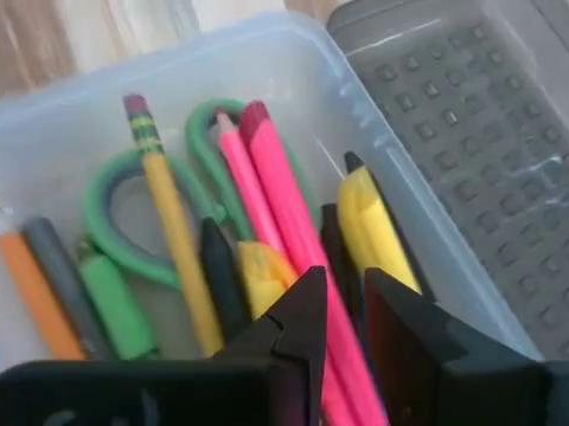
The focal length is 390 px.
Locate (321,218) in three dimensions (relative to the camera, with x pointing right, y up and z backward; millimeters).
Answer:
(14, -2, -141)

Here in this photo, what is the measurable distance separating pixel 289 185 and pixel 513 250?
0.114 m

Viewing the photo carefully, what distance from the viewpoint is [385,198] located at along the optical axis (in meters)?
0.136

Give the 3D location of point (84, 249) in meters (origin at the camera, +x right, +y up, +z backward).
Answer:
(-0.064, -0.012, -0.128)

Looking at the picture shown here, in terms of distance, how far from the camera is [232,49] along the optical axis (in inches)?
5.12

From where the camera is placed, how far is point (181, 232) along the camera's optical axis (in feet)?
0.388

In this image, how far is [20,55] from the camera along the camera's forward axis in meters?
0.152

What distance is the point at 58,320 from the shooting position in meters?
0.116

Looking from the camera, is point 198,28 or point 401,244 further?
point 198,28

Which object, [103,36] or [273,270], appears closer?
[273,270]

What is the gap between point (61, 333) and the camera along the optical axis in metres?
0.114

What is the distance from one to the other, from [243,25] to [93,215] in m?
0.080

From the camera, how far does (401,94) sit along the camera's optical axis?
0.183 m

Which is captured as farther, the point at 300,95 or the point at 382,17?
the point at 382,17

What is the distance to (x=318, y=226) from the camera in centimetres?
14.0

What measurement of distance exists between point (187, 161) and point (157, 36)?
0.066 m

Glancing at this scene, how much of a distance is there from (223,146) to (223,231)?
0.096 ft
